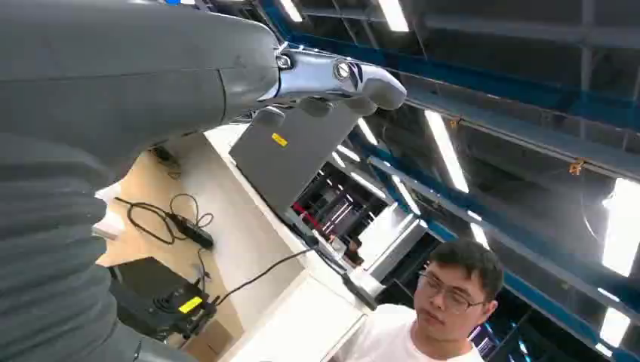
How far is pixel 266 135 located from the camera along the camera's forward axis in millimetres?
749
